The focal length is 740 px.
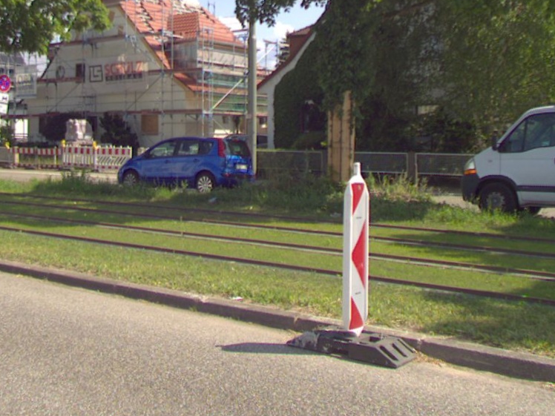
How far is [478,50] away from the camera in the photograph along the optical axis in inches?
865

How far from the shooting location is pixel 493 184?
15315mm

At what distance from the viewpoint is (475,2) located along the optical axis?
14.5m

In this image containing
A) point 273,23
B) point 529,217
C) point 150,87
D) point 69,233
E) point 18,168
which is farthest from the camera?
point 150,87

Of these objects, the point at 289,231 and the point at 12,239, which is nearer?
the point at 12,239

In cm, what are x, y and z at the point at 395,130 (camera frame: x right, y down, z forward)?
(385, -254, 2546)

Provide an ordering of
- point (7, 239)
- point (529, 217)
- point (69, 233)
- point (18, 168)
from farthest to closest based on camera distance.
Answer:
point (18, 168)
point (529, 217)
point (69, 233)
point (7, 239)

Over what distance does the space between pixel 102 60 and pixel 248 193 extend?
23739 millimetres

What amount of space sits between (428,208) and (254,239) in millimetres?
4958

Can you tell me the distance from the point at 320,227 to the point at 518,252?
11.6ft

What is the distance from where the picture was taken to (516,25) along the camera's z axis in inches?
832

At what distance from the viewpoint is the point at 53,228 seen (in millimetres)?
12223

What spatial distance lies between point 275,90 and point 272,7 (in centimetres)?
1515

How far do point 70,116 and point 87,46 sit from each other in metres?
3.85

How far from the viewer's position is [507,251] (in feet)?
34.5

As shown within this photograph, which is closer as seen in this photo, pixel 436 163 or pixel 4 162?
pixel 436 163

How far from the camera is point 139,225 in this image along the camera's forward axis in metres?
12.8

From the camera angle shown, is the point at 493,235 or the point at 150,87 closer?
the point at 493,235

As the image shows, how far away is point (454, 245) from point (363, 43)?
6992 millimetres

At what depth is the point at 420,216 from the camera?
14.0 m

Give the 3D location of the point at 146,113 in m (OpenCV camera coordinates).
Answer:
(-6.86, -4.80, 38.08)

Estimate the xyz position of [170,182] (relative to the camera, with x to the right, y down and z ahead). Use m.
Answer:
(-2.84, -0.64, 19.43)

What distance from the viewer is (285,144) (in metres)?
33.4
